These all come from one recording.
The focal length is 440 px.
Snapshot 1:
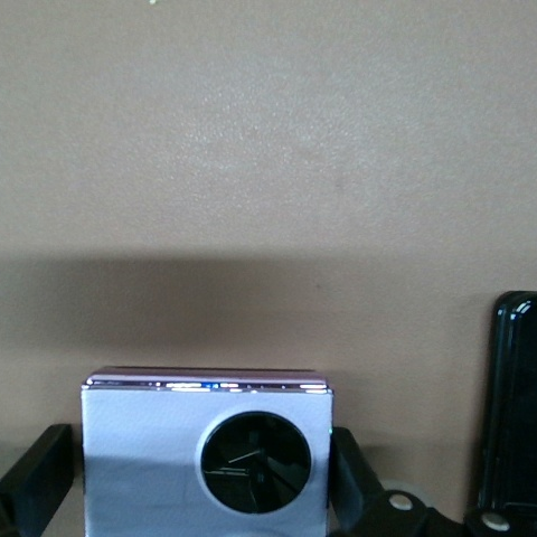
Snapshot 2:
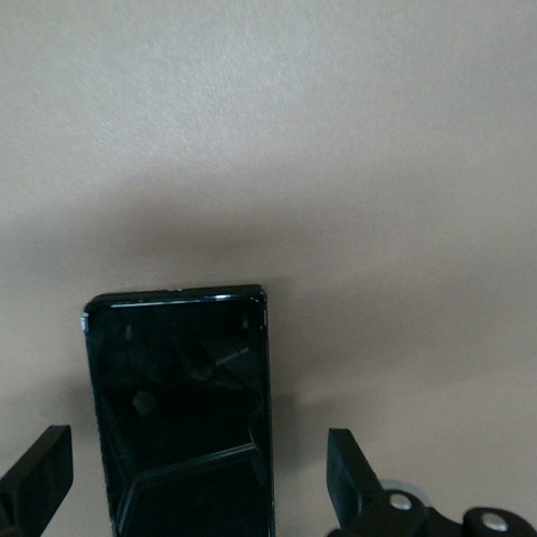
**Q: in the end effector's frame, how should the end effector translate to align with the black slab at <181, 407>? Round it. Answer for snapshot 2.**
0.01 metres to the left, then 0.01 metres up

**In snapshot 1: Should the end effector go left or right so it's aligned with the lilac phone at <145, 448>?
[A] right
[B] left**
B

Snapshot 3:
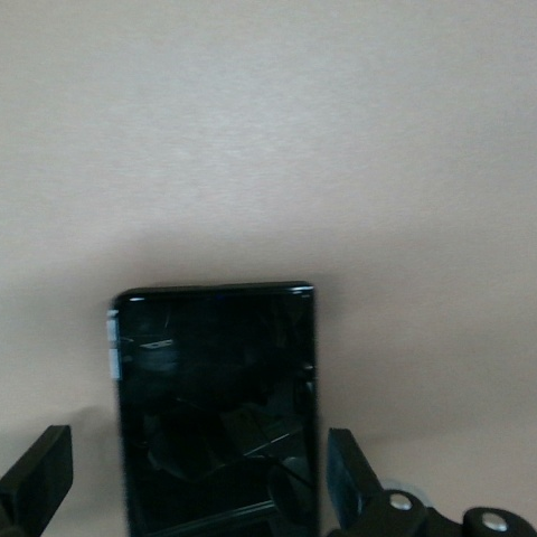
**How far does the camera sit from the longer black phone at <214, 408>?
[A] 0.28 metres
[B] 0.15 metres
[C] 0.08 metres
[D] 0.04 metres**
B

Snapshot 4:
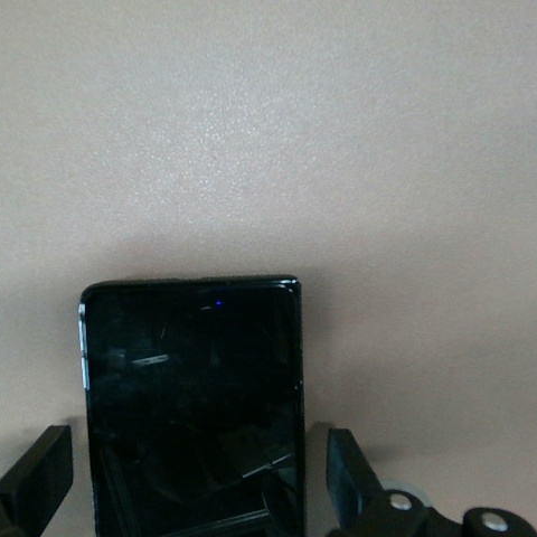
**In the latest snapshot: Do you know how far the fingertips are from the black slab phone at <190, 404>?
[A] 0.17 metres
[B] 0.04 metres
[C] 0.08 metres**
B

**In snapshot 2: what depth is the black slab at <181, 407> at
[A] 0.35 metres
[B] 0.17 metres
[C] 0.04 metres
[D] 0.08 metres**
B

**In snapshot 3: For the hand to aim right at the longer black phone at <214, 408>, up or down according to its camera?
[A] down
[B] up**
B

